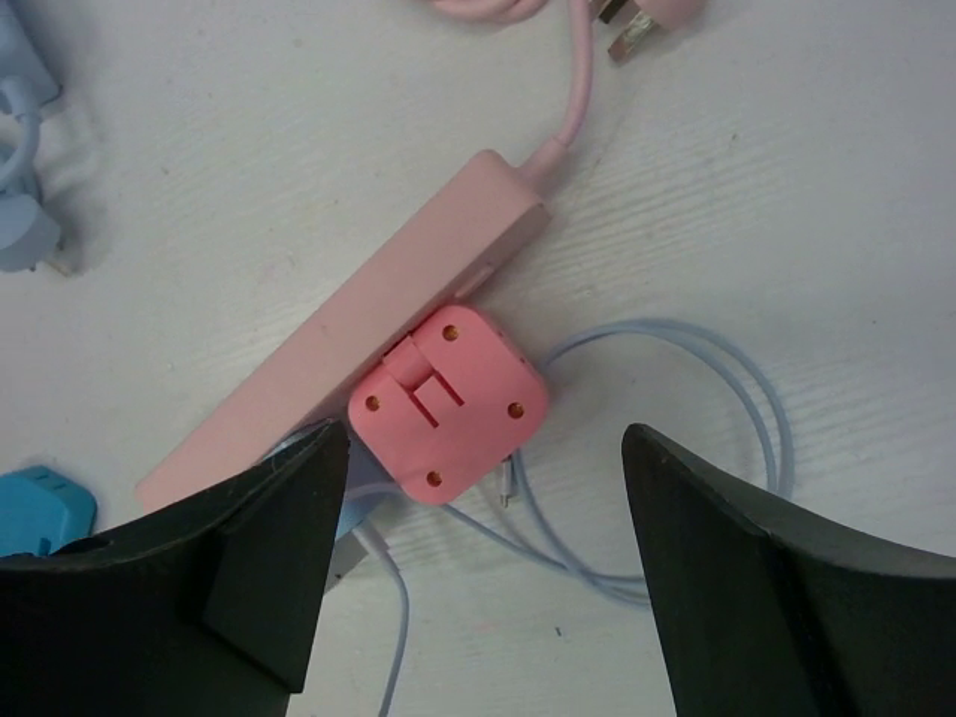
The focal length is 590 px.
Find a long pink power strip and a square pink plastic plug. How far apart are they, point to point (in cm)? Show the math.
Long pink power strip: pixel (404, 277), depth ~ 20.2 cm
Square pink plastic plug: pixel (448, 396), depth ~ 21.0 cm
Offset across the image ~ 4.4 cm
Depth offset = 21.0 - 20.2 = 0.8 cm
Total distance = sqrt(offset across the image**2 + depth offset**2) = sqrt(4.4**2 + 0.8**2) = 4.5 cm
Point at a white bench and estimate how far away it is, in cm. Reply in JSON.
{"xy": [777, 179], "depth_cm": 20.7}
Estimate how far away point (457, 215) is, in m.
0.197
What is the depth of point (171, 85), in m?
0.269
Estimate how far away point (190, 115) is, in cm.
26.9
